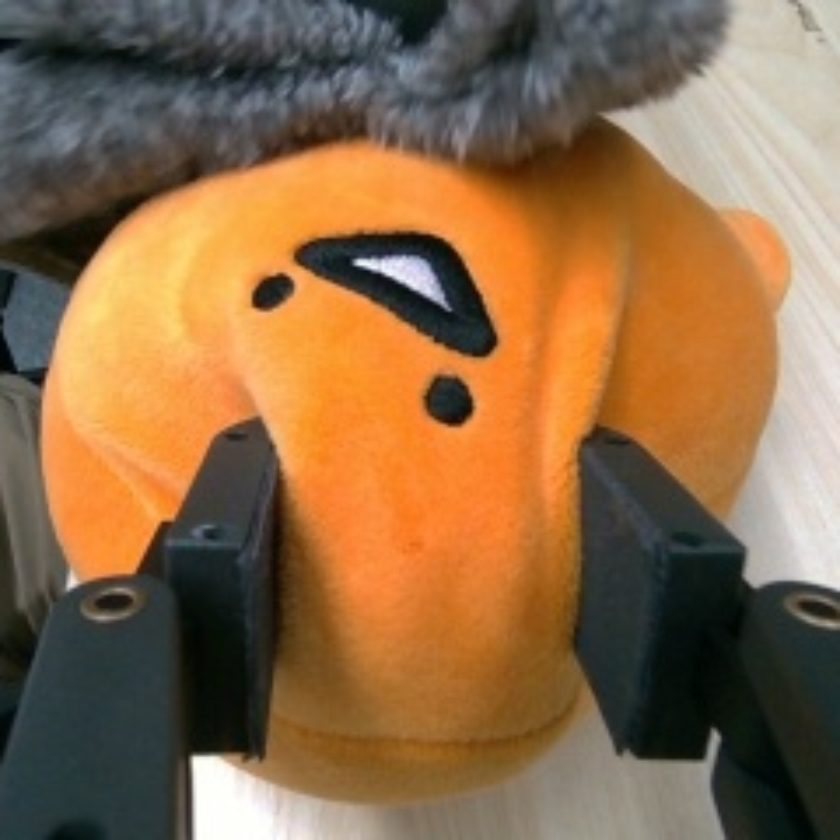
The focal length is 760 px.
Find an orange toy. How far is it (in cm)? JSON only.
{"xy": [432, 309], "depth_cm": 9.1}
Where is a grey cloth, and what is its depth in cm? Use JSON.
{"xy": [19, 194], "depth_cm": 11.2}
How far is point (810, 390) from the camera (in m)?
0.199
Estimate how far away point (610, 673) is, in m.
0.078
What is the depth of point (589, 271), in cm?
9.6
